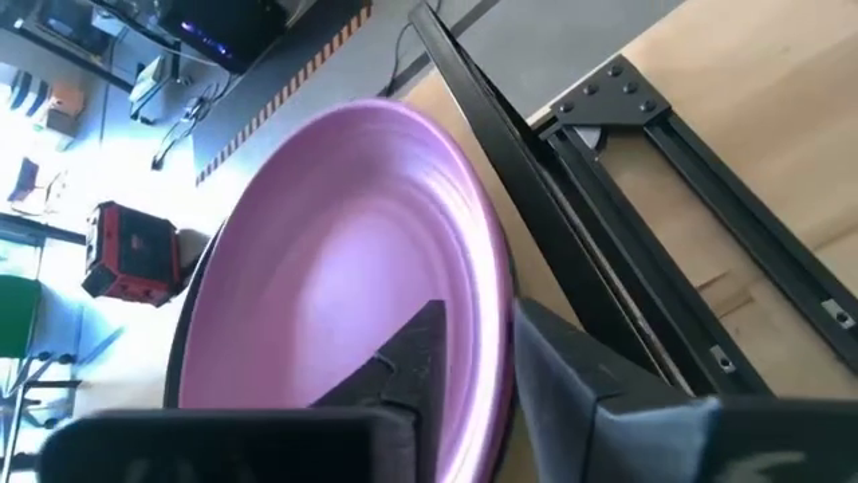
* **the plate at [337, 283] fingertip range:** 4.9 in.
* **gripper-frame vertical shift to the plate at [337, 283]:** Down by 1.6 in.
